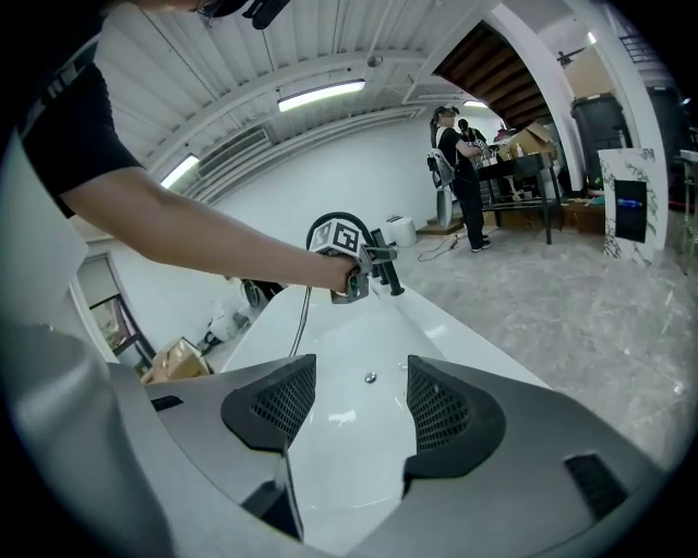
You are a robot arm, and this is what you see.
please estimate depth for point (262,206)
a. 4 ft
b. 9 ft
b
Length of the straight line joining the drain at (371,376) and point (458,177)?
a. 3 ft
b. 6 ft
b
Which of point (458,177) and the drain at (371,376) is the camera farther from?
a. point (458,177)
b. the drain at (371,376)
a
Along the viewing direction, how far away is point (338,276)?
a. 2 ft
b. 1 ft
b
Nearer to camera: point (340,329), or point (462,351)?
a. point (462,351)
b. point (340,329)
a
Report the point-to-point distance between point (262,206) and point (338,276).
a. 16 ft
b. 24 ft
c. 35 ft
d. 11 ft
d
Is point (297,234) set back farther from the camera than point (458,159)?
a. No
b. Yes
b
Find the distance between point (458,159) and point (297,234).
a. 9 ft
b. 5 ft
a
